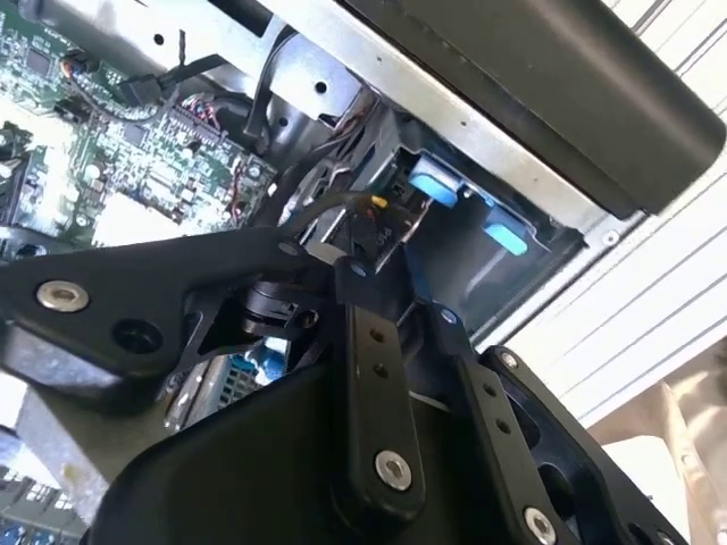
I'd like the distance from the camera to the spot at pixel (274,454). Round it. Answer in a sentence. That's 0.07 metres.
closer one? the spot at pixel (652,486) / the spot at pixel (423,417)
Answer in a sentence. The nearer one is the spot at pixel (423,417).
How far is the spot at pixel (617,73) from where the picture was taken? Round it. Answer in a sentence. The depth is 0.12 metres.
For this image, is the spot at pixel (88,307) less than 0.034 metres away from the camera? No.
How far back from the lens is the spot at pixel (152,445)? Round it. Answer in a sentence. I'd estimate 0.06 metres.
